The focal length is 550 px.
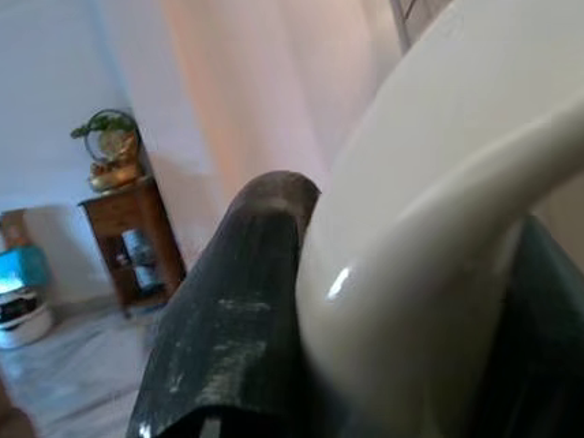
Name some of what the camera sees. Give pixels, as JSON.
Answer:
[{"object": "white curved handle", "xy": [508, 97]}]

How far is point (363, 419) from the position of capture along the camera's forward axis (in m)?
0.06

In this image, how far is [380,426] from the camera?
0.06 m

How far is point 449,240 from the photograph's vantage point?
0.204 ft

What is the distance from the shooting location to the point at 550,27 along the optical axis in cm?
5.8

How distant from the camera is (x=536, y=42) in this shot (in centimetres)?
5.9

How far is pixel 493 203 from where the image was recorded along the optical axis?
0.200 feet

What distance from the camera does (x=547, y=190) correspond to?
6.4cm

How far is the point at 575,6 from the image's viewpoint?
5.7cm
